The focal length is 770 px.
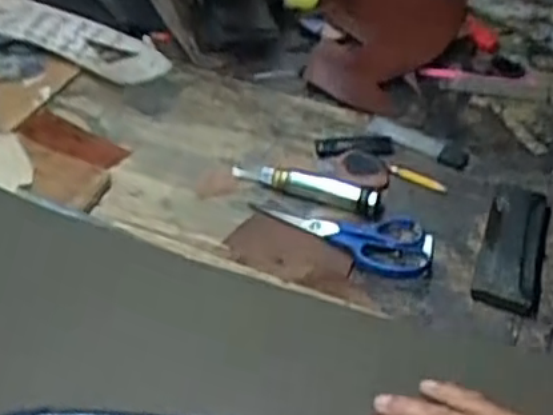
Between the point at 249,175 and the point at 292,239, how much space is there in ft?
0.295

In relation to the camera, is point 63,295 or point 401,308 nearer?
point 401,308

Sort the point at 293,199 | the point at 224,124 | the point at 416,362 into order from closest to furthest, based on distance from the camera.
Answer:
the point at 416,362 → the point at 293,199 → the point at 224,124

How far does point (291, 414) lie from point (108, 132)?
1.115ft

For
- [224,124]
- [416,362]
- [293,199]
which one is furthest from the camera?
[224,124]

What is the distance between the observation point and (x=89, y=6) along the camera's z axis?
0.983 meters

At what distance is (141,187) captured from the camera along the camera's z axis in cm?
75.5

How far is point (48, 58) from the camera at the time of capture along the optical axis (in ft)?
2.902

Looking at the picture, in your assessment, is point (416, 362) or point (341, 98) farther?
point (341, 98)

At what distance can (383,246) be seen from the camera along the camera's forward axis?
0.679 metres

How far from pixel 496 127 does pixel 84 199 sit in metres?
0.447

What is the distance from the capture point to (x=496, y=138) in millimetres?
829

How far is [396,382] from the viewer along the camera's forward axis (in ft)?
2.204

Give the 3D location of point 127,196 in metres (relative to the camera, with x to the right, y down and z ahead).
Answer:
(-0.142, -0.010, 0.747)

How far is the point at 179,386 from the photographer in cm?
76.6

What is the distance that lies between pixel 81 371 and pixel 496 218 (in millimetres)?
436

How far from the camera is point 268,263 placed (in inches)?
26.70

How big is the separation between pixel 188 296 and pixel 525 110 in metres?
0.443

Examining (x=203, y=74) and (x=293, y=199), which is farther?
(x=203, y=74)

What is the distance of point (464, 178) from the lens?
0.770 meters

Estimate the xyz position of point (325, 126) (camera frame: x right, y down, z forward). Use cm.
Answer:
(5.2, -8.5, 80.6)

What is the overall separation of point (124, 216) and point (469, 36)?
0.485 m

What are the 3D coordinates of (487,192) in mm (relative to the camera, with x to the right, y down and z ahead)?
(210, -15, 759)
